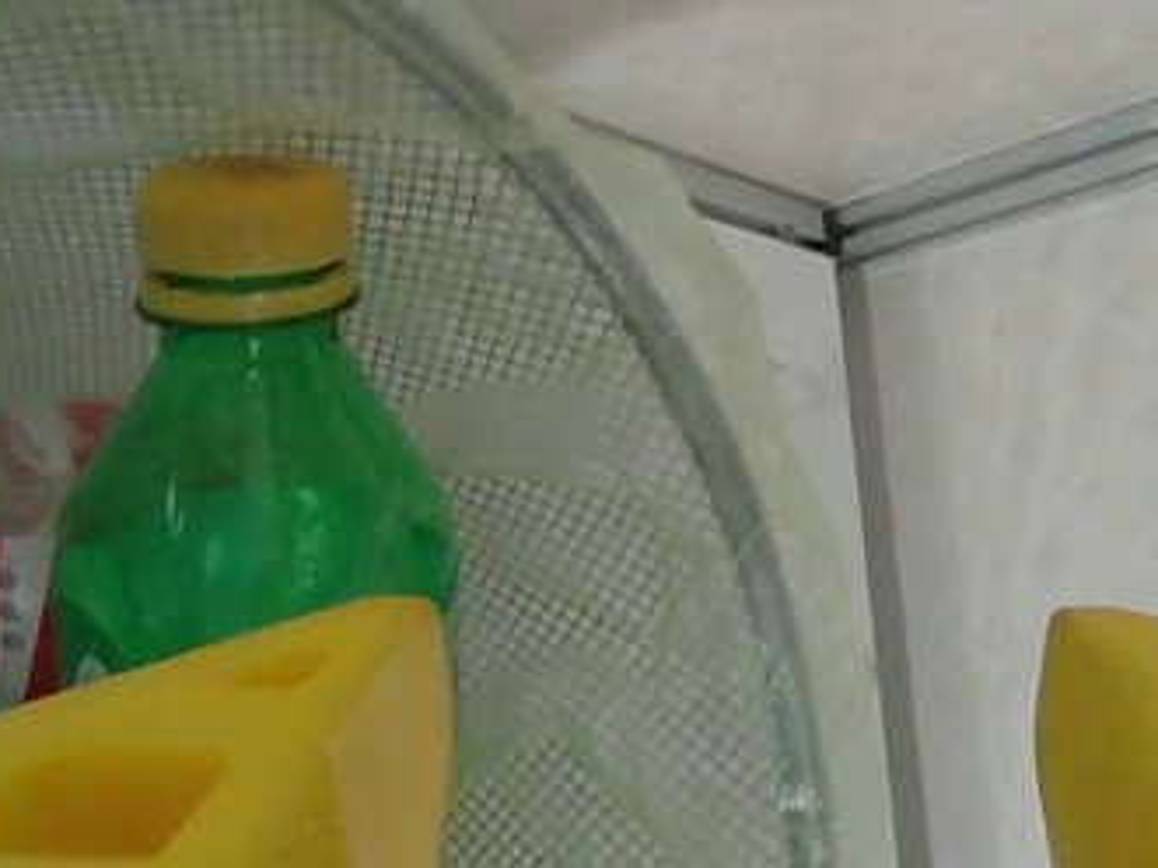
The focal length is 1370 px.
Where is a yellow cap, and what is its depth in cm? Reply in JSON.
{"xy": [243, 236], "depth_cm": 19.6}
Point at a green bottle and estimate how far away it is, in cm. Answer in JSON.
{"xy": [260, 495], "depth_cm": 19.9}
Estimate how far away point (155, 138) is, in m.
0.208
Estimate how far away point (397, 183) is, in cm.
21.4
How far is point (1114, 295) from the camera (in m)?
0.749
